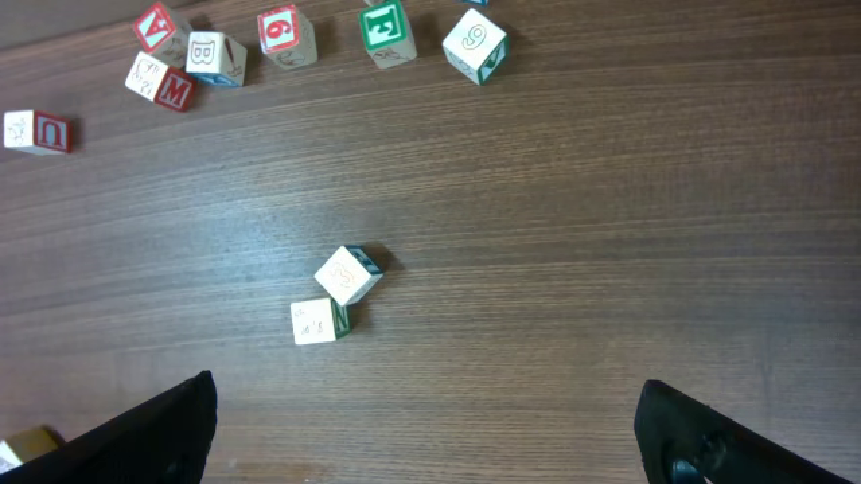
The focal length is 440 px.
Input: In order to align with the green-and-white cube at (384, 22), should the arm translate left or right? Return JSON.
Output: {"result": "left"}
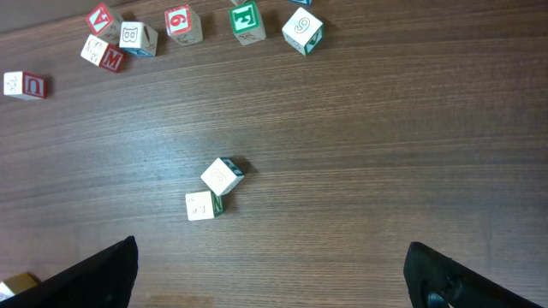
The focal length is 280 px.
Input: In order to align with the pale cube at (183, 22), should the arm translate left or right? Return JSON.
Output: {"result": "left"}
